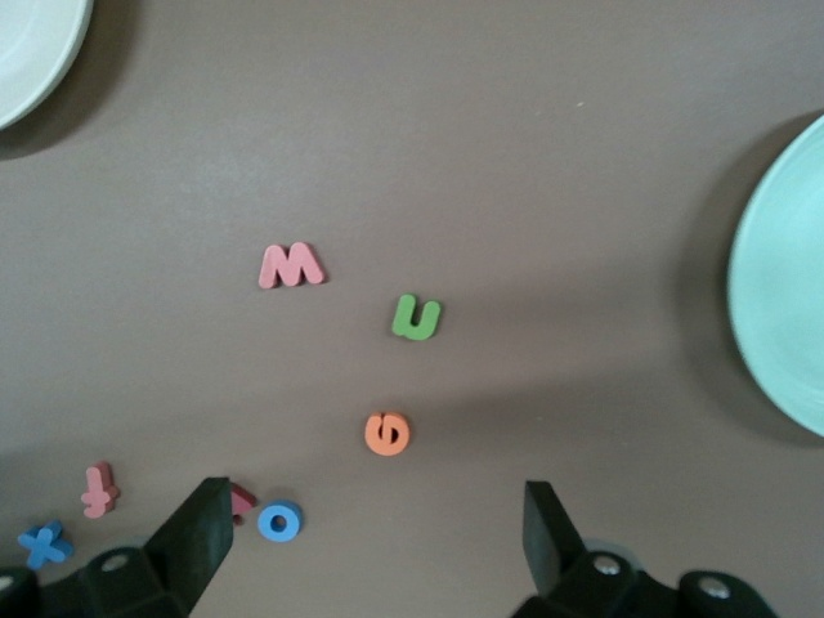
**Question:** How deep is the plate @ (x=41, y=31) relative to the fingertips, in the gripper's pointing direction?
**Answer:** approx. 4.6 in

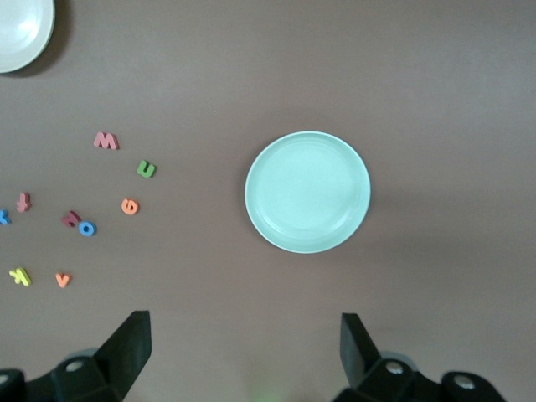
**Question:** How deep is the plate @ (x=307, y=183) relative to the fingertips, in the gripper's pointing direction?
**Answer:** approx. 14.7 in

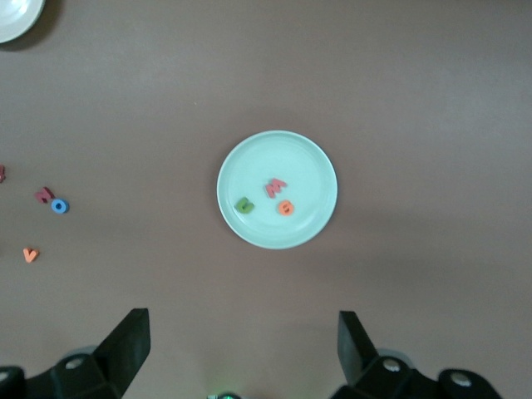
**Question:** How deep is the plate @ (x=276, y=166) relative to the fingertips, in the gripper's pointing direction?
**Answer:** approx. 15.3 in

